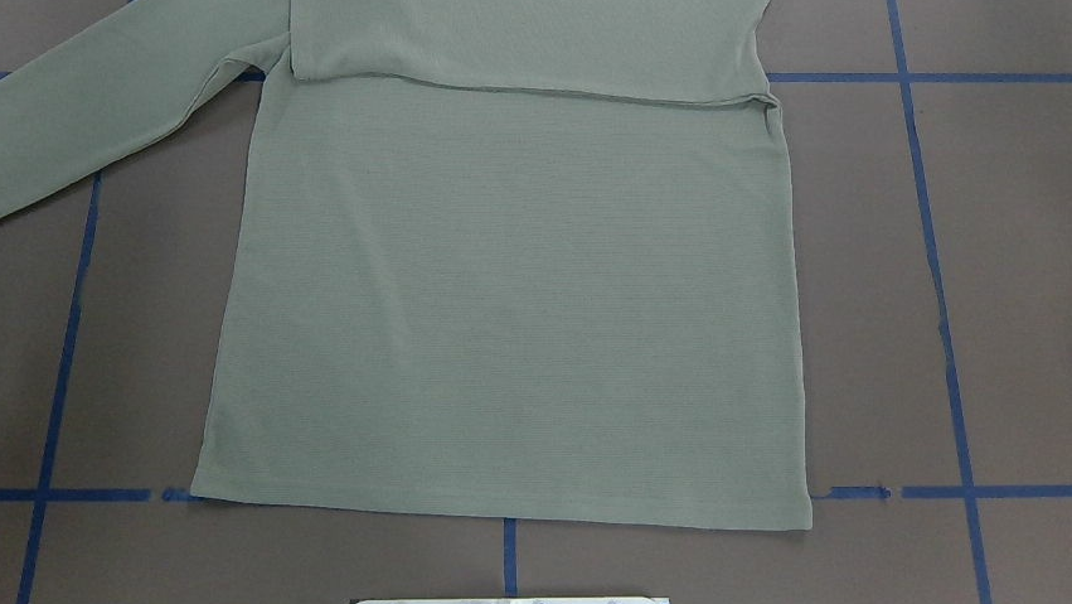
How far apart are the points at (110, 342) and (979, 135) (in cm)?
85.8
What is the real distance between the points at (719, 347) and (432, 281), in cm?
27.1
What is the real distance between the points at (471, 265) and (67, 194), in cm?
39.8
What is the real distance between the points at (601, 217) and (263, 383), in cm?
34.5
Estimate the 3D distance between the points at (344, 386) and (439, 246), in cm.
15.2
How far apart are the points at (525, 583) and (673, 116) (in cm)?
45.2
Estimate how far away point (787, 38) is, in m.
0.924
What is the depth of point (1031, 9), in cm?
93.4
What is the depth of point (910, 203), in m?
0.856
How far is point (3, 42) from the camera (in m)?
0.906
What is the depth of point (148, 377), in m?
0.791
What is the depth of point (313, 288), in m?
0.821
